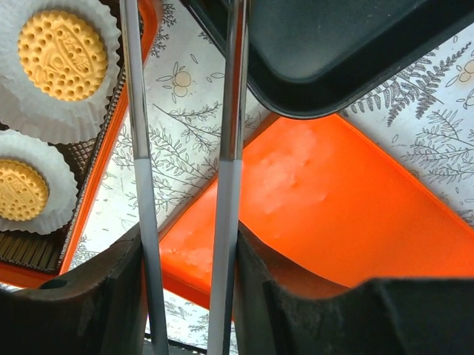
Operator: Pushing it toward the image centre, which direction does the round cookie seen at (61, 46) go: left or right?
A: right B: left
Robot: A: right
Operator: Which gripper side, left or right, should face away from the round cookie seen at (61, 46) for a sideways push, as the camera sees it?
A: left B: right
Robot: B: right
